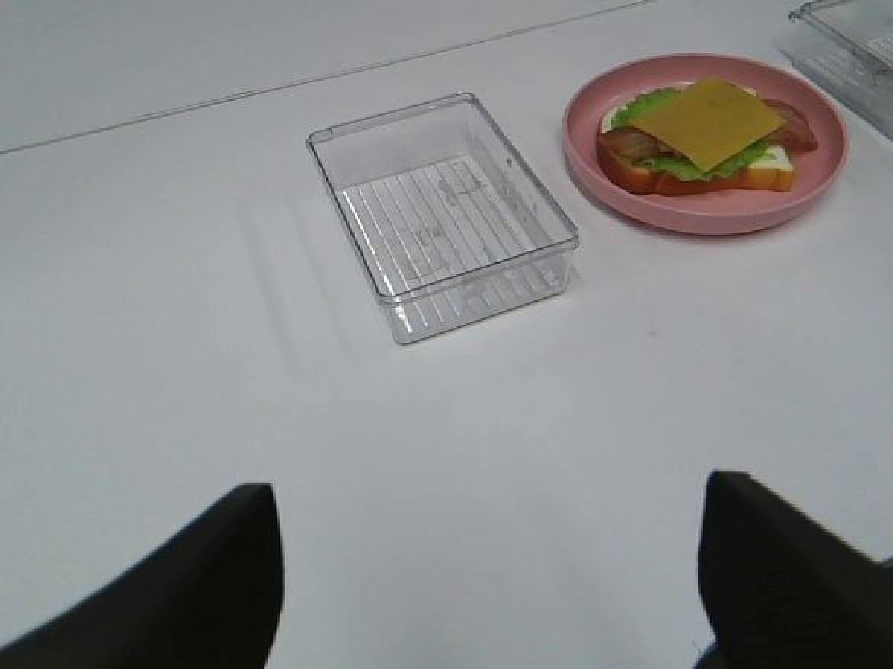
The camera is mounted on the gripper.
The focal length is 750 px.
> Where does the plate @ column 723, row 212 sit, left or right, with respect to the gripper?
right
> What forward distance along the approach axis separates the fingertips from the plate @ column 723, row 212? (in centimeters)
40.8 cm
